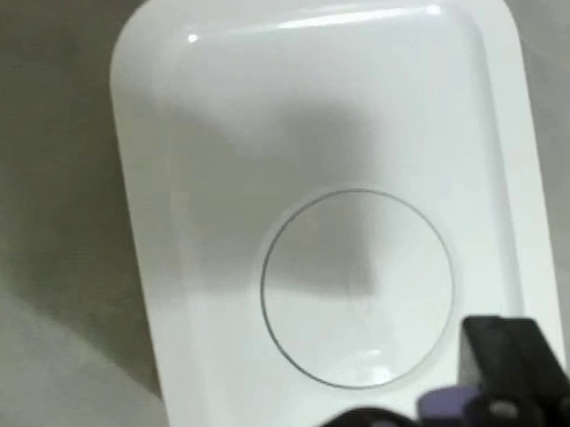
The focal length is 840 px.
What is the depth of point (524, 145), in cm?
21.7
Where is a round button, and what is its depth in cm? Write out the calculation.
Pixel: (356, 287)
Opposite edges: (341, 191), (374, 387)
Size in pixels = sqrt((374 - 341)**2 + (387 - 191)**2) = 199 px
Physical size ~ 5.0 cm
Depth = focal length * physical size / size in pixels = 840 * 5.0 / 199 = 21.1 cm
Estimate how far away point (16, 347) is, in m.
0.35
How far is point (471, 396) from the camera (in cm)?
13.8
